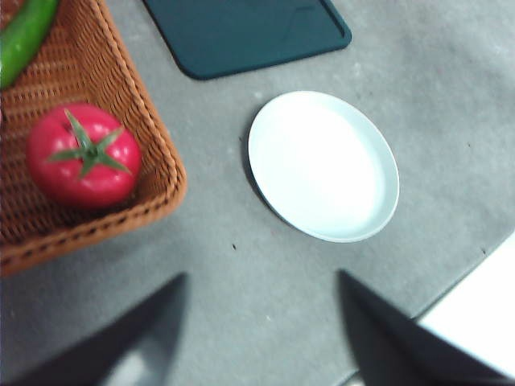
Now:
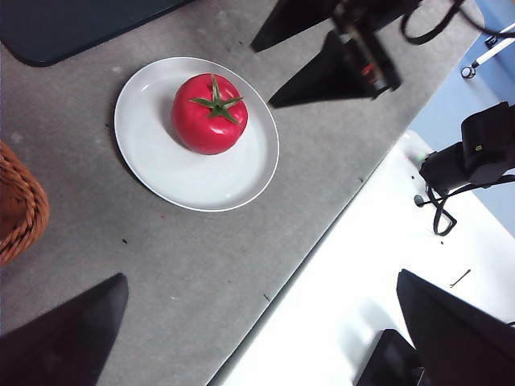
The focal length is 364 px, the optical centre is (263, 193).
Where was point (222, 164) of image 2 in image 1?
[337, 197]
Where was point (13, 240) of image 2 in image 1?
[149, 208]
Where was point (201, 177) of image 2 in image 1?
[316, 204]
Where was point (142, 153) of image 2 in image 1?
[265, 169]
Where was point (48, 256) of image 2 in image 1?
[165, 242]
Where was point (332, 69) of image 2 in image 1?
moved
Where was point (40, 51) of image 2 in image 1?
[201, 67]
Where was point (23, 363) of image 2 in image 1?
on the gripper
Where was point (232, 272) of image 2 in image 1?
[331, 309]
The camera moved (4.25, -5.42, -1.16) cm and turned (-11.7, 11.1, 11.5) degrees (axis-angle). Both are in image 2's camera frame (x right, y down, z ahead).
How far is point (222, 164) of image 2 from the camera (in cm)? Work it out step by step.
Same point in image 1: (337, 197)
Lens distortion: small
Without the rotation = (337, 197) rotated by (11.7, -11.1, -11.5) degrees = (258, 115)
Shift in y = 115 − 164 = -49 px
Pixels from centre = 115 − 193 = -78 px
Depth = (focal length × move down − pixels from centre × move ahead) ÷ shift = (364 × (-5.42) − (-78) × (-1.16)) ÷ (-49) = (-1972.88 − 90.48) ÷ (-49) = -2063.36 ÷ (-49) = 42.1 cm
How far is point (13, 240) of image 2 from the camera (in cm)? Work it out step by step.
Same point in image 1: (149, 208)
Lens distortion: small
Without the rotation = (149, 208) rotated by (11.7, -11.1, -11.5) degrees = (63, 164)
Shift in y = 164 − 240 = -76 px
Pixels from centre = 164 − 193 = -29 px
Depth = (focal length × move down − pixels from centre × move ahead) ÷ shift = (364 × (-5.42) − (-29) × (-1.16)) ÷ (-76) = (-1972.88 − 33.64) ÷ (-76) = -2006.52 ÷ (-76) = 26.4 cm
